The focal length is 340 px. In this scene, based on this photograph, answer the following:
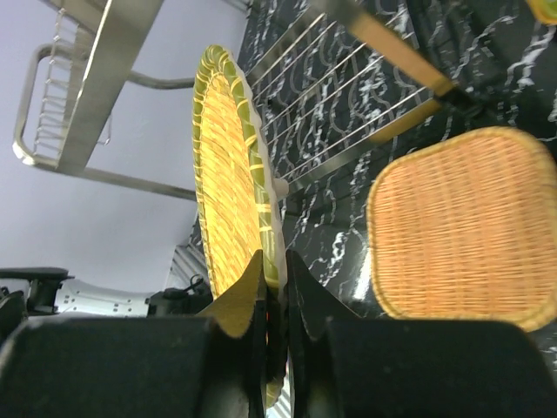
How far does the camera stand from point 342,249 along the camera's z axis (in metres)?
0.516

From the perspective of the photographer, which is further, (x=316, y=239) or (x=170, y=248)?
(x=170, y=248)

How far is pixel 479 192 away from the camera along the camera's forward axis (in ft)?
1.137

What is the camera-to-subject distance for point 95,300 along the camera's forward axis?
696 millimetres

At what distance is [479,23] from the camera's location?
0.400 m

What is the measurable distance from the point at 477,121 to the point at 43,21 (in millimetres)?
875

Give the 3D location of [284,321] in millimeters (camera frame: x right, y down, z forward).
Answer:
(1, 35, 109)

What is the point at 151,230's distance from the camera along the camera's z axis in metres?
0.986

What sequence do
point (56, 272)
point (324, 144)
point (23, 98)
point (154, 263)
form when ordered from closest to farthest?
point (23, 98), point (324, 144), point (56, 272), point (154, 263)

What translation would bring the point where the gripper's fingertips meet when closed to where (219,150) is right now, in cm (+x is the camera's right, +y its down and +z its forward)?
(-3.9, -6.0, 7.2)

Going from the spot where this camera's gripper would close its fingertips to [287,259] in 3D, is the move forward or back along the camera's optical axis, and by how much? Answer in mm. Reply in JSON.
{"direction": "back", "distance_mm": 21}

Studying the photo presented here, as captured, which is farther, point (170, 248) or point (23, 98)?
point (170, 248)

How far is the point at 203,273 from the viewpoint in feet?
2.859

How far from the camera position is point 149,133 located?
2.997 ft

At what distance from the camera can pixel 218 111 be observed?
0.678 ft

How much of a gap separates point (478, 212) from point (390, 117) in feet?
0.645

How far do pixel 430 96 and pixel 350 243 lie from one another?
0.759 ft

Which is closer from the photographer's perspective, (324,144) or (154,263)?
(324,144)

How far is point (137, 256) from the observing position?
3.225ft

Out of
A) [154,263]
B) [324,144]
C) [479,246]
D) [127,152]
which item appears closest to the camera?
[479,246]

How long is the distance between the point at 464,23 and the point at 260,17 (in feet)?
1.861

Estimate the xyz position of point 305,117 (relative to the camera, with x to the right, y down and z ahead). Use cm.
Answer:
(4.3, -17.7, 63.8)

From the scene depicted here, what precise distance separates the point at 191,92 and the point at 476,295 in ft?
2.831

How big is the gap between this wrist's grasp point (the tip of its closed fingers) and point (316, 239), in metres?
0.420

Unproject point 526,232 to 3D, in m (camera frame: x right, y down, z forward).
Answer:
(0.221, 0.018, 0.304)

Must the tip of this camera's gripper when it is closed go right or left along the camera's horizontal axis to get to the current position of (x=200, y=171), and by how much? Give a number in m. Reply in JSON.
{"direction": "left", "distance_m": 0.058}

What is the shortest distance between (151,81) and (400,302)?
520 mm
